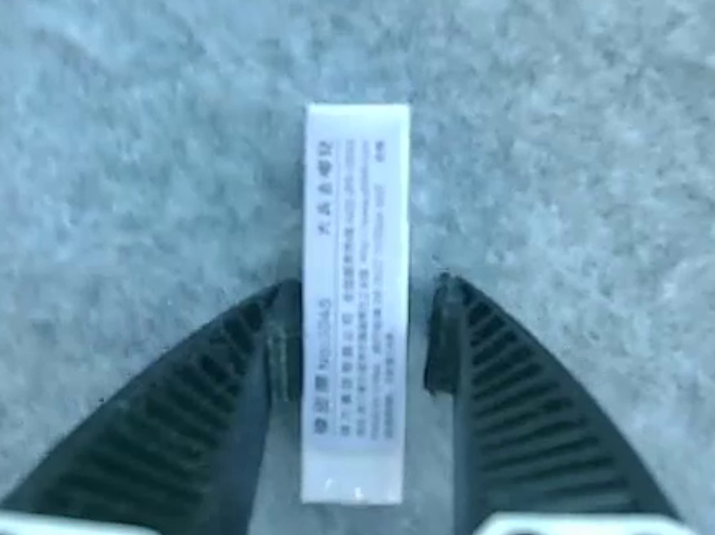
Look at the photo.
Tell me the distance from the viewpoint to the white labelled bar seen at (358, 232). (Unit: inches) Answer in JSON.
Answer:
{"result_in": 4.4}
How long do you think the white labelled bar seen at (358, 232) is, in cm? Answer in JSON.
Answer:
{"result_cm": 6.5}
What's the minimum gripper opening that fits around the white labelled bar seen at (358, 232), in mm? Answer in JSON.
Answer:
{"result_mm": 16}
